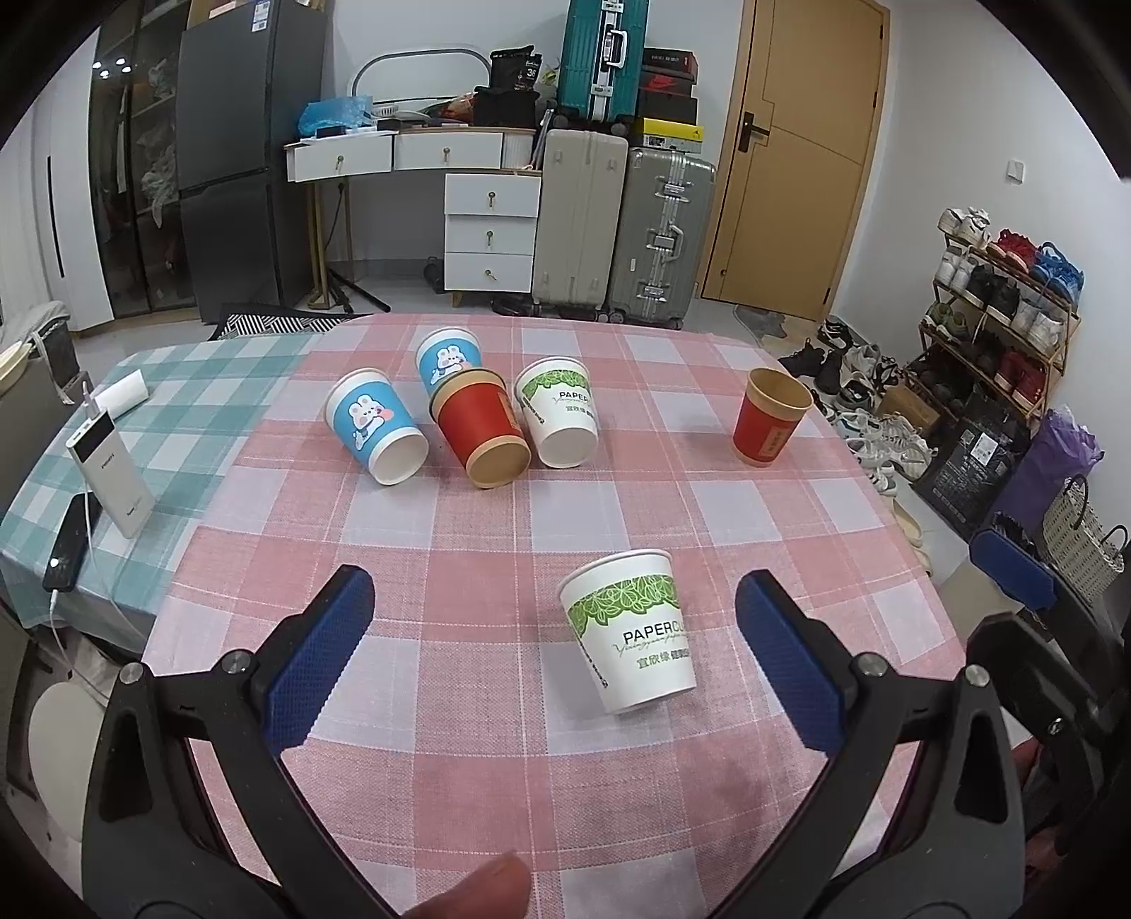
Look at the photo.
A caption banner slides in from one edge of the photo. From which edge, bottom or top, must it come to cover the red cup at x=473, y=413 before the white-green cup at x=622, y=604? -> Top
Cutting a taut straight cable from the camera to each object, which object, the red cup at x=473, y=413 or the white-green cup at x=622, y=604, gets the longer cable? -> The red cup
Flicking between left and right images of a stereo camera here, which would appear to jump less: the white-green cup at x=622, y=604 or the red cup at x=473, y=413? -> The red cup
